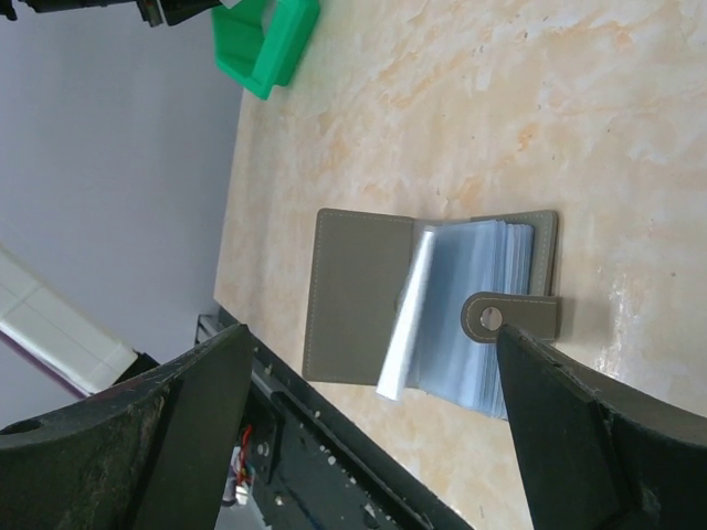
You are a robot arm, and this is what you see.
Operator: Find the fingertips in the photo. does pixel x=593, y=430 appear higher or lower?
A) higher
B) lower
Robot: B
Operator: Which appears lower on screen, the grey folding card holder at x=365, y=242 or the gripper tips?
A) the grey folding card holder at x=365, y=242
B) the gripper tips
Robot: B
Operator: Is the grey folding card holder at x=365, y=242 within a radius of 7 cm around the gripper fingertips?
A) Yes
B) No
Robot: B
